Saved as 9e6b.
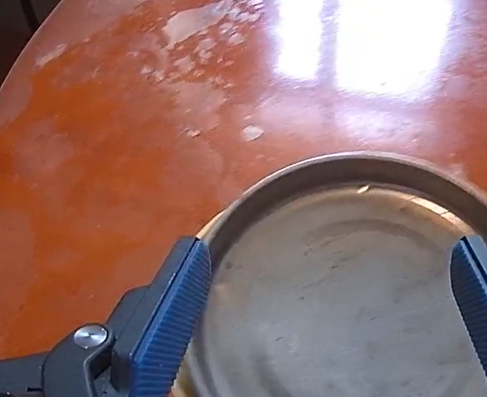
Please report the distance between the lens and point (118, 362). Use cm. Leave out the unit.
8.2
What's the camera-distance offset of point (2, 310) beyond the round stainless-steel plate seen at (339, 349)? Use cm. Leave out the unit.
6.2
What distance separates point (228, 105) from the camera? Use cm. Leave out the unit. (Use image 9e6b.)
30.0
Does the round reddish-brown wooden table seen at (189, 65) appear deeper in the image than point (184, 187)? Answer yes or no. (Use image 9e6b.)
yes
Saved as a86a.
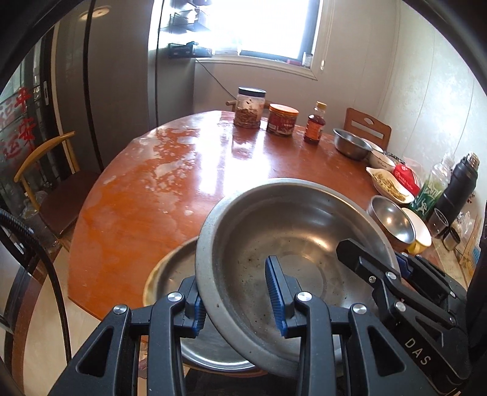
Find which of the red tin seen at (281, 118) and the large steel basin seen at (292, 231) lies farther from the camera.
red tin
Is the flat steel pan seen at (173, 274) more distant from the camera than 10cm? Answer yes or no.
yes
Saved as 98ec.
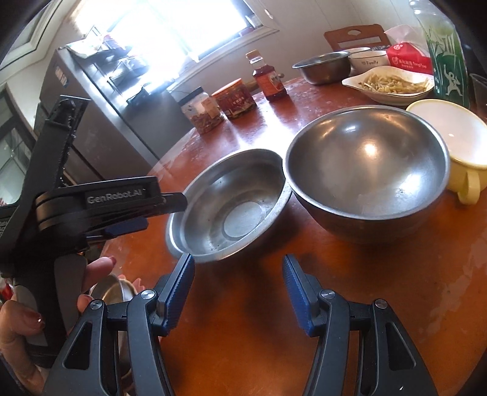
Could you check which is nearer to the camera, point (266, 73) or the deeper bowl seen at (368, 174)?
deeper bowl seen at (368, 174)
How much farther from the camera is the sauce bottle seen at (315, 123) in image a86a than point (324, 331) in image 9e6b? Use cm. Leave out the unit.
36.9
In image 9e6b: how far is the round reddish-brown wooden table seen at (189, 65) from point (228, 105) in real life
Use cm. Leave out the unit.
5.6
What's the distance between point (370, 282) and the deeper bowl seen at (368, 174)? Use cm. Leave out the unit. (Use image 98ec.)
8.2
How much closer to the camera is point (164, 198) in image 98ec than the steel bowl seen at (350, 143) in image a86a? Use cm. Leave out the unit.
37.9
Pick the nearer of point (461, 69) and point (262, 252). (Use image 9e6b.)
point (262, 252)
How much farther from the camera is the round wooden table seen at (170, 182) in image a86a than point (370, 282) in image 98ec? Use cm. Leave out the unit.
23.5
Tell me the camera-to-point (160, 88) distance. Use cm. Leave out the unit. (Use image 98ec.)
88.5
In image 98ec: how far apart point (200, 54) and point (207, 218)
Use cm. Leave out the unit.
142.0
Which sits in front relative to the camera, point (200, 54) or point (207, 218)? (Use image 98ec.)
point (207, 218)
